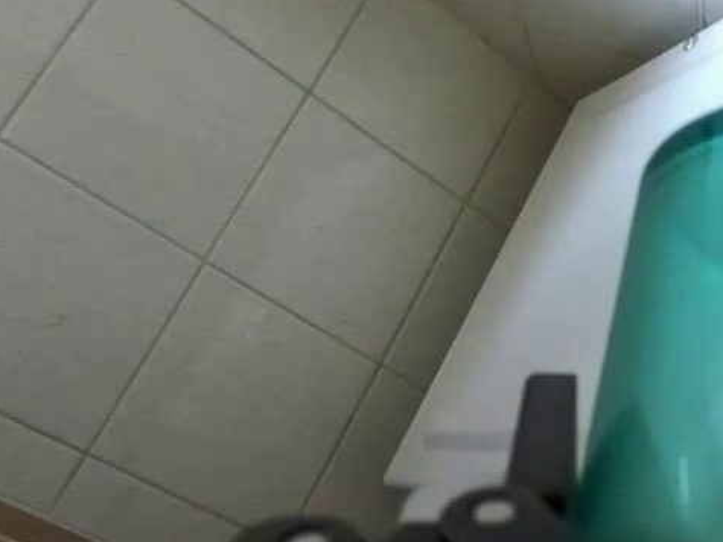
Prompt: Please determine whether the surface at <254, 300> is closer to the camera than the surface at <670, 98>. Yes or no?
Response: no

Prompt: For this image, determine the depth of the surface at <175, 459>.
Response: 590 mm

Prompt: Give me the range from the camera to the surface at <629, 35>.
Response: 579 mm

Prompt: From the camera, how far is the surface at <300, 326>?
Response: 617 mm

